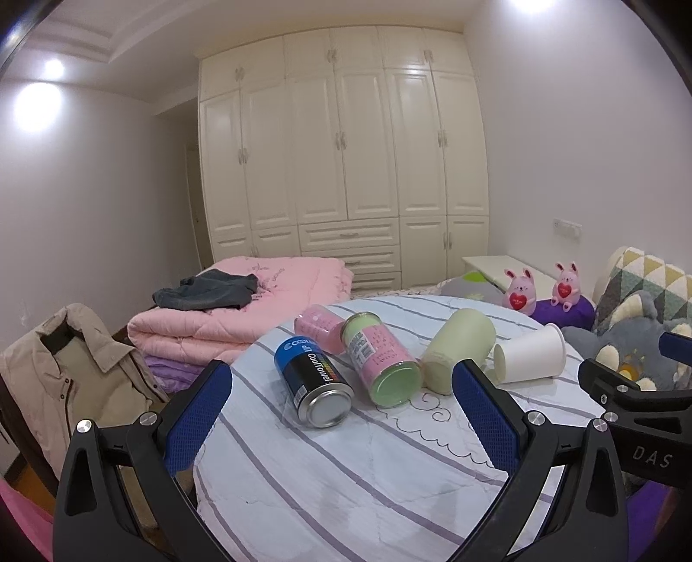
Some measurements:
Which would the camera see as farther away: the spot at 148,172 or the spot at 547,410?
spot at 148,172
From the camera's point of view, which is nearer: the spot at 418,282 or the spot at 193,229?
spot at 418,282
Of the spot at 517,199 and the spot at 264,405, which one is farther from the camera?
spot at 517,199
